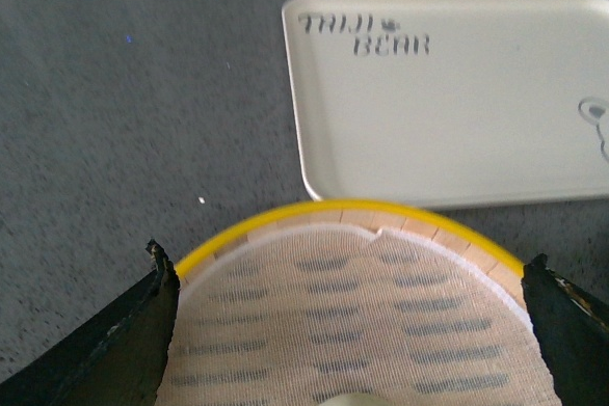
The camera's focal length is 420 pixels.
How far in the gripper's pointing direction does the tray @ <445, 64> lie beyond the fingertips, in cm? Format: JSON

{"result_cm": 33.8}

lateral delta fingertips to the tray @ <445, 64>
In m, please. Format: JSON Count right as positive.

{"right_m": 0.126}

